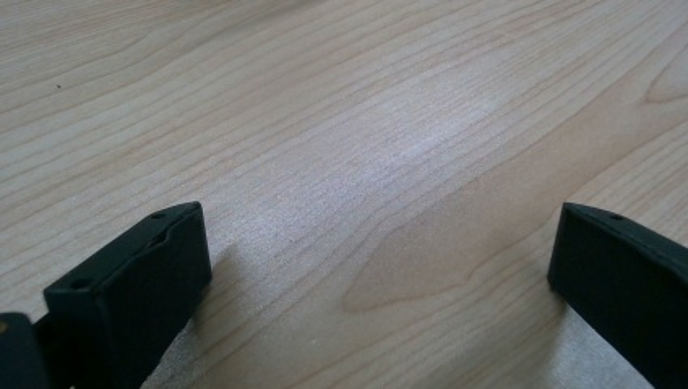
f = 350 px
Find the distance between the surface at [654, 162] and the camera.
11.3 cm
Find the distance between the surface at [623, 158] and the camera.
11.3 cm
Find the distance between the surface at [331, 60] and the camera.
13.2 cm
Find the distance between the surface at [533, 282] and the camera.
9.6 cm
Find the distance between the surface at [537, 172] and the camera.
11.1 cm
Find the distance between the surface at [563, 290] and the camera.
8.6 cm
